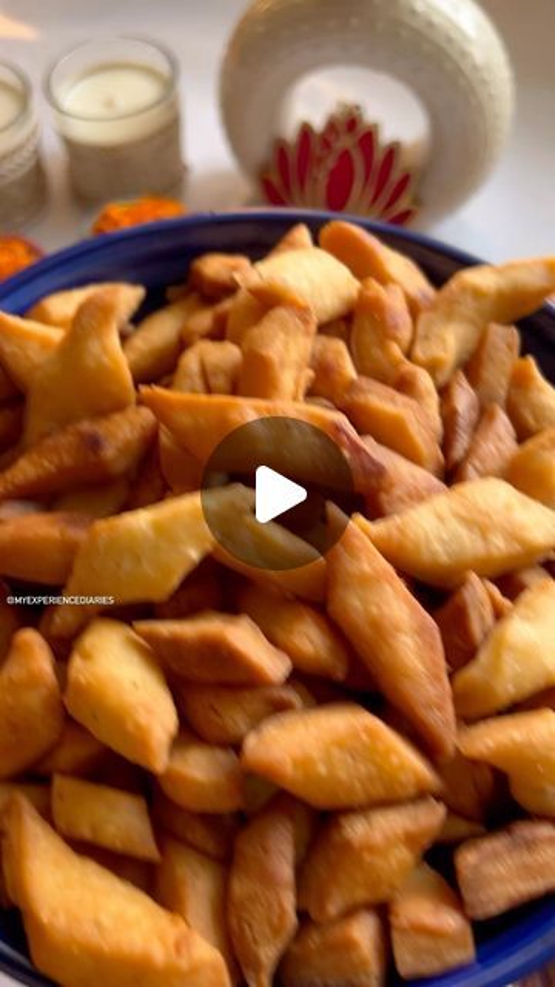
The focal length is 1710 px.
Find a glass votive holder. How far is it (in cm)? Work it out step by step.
Position in the image: (119, 117)
Edges: (104, 40), (133, 195)
Size in the image = √((133 - 104)² + (195 - 40)²) = 158 px
True size ≈ 6.5 cm
Depth = focal length · true size / size in the image = 1710 · 6.5 / 158 = 70.3 cm
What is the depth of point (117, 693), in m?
0.464
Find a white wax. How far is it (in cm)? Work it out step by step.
Position in the image: (114, 91)
Edges: (62, 102), (165, 80)
Size in the image = √((165 - 62)² + (102 - 80)²) = 105 px
True size ≈ 4.4 cm
Depth = focal length · true size / size in the image = 1710 · 4.4 / 105 = 71.7 cm
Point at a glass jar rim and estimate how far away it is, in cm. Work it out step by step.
Position in the image: (107, 62)
Edges: (43, 87), (178, 65)
Size in the image = √((178 - 43)² + (87 - 65)²) = 137 px
True size ≈ 5.6 cm
Depth = focal length · true size / size in the image = 1710 · 5.6 / 137 = 69.9 cm
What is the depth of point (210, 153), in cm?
73.8
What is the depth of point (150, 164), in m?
0.700
